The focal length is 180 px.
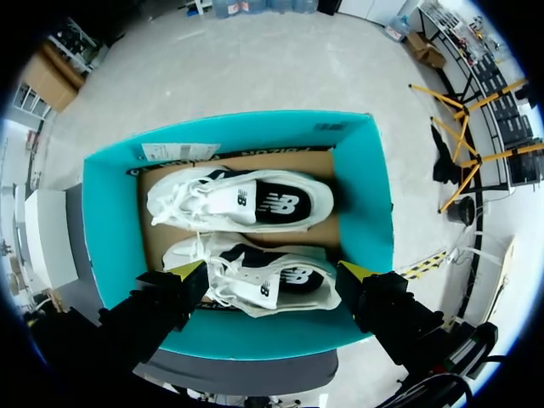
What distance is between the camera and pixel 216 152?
0.263m

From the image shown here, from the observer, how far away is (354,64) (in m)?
1.140

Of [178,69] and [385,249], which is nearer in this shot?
[385,249]

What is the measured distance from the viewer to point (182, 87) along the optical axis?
109.3 cm

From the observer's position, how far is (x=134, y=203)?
0.281 meters

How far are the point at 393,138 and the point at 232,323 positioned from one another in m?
1.508

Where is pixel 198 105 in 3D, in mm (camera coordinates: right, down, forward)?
(-540, -684, 1091)

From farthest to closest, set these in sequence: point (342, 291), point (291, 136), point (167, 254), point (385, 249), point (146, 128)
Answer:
point (146, 128) → point (167, 254) → point (291, 136) → point (385, 249) → point (342, 291)

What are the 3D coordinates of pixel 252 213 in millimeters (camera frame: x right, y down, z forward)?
(-24, 15, 209)

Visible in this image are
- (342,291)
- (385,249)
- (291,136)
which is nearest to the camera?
(342,291)

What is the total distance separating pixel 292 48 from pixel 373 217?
1608mm

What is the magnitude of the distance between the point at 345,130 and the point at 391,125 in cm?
135.6

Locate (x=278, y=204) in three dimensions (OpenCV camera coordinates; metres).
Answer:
(0.007, 0.006, 0.265)

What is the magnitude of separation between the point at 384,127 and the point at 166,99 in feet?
5.713

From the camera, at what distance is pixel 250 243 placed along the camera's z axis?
0.286 meters

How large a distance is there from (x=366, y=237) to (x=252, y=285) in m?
0.160

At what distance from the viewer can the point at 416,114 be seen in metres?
1.145

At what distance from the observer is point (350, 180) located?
9.81 inches

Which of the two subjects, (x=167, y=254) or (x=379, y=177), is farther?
(x=167, y=254)

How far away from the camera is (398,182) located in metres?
1.116

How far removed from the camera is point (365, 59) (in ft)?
3.765

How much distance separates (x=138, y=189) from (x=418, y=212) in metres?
1.686

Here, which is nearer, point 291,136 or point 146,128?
point 291,136
